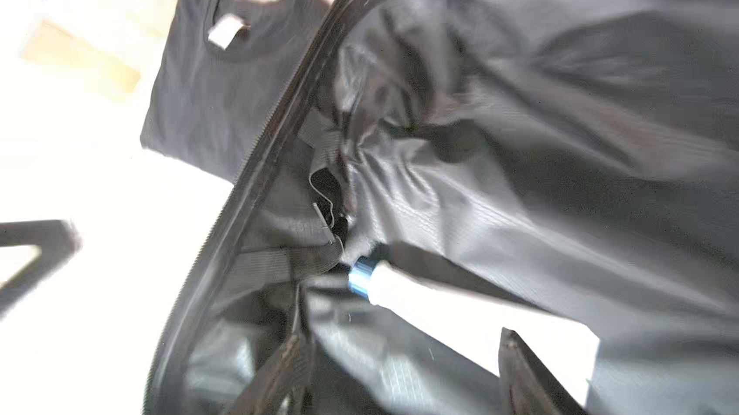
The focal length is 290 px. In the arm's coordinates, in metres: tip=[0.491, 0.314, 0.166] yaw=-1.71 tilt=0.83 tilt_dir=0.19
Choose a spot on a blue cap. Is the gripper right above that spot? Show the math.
Blue cap: pixel (362, 276)
Going straight down, the gripper lands at: (454, 309)
Error right in the picture ~ -0.066 m
Error up in the picture ~ 0.022 m
Picture right, in the arm's axes = (cos(yaw), sin(yaw)) = (cos(-1.71), sin(-1.71)) = (-0.139, -0.990)
Picture up, in the arm's axes = (-sin(yaw), cos(yaw)) = (0.990, -0.139)
Move = error right * picture right + error up * picture up = -0.066 * (-0.139, -0.990) + 0.022 * (0.990, -0.139) = (0.031, 0.062) m
New position = tip + move = (0.491, 0.314) + (0.031, 0.062) = (0.522, 0.376) m
Length of the move = sqrt(0.031**2 + 0.062**2) = 0.069 m
Lined up (within 0.02 m)? 0.069 >= 0.02, so no
